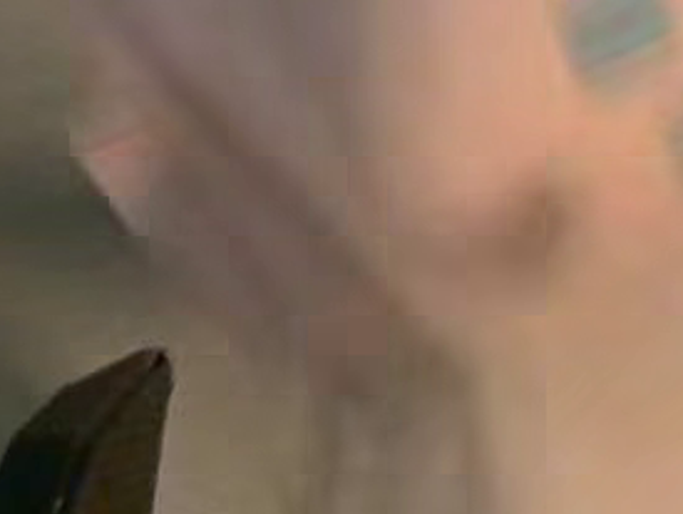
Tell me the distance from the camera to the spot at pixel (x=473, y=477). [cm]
About 28.7 cm.
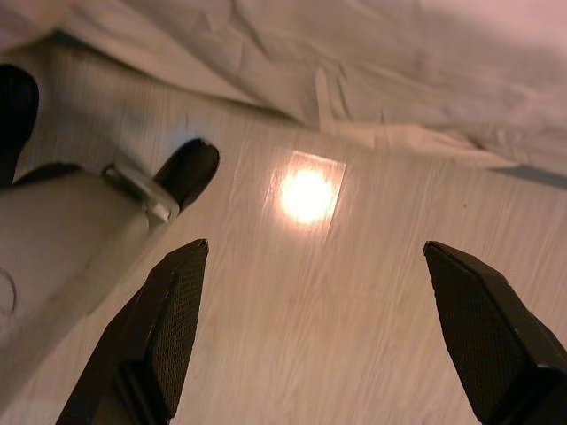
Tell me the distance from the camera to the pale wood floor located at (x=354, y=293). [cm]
About 70.8 cm.
